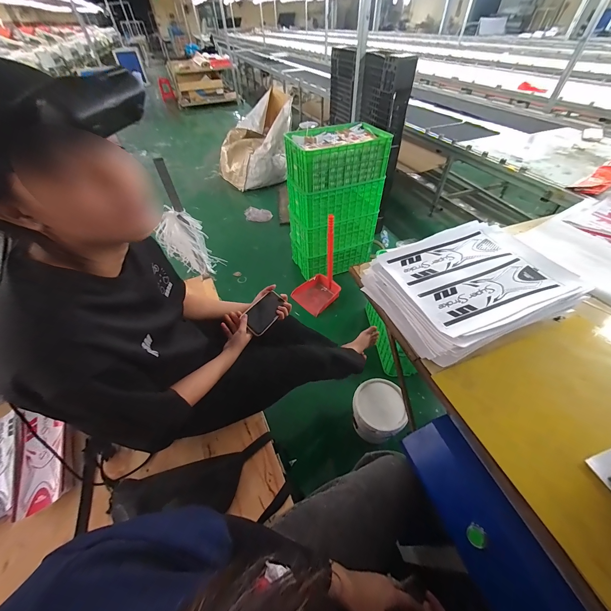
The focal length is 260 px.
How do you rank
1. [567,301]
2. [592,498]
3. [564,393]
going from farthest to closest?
1. [567,301]
2. [564,393]
3. [592,498]

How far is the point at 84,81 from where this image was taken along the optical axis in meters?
0.239

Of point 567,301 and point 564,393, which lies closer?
point 564,393

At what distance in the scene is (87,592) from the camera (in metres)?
0.146

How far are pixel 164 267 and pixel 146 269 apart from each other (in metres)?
0.094

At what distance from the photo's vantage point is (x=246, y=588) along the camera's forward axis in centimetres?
20.4

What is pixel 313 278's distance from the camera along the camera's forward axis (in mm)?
2110

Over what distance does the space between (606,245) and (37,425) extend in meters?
1.592

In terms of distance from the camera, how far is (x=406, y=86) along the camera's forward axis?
1.825 metres

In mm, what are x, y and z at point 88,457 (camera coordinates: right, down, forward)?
(-541, 379, 654)

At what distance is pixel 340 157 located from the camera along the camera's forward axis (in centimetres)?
157.6

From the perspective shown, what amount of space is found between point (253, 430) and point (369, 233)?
1.747 m

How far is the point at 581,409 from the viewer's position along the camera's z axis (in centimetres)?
43.7

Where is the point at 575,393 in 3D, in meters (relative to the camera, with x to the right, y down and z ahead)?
(0.467, 0.152, 0.454)

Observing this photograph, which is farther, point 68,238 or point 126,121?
point 68,238

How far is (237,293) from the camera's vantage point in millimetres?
2071

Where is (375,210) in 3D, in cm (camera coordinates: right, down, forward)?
(51.6, -69.9, 192.7)

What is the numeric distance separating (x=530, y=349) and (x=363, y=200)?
155.4 cm

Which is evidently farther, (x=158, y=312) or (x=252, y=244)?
(x=252, y=244)

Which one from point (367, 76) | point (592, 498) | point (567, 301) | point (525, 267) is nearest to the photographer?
point (592, 498)

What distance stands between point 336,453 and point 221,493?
1.449m

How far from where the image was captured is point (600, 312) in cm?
60.5

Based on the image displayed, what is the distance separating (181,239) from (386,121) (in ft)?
6.350
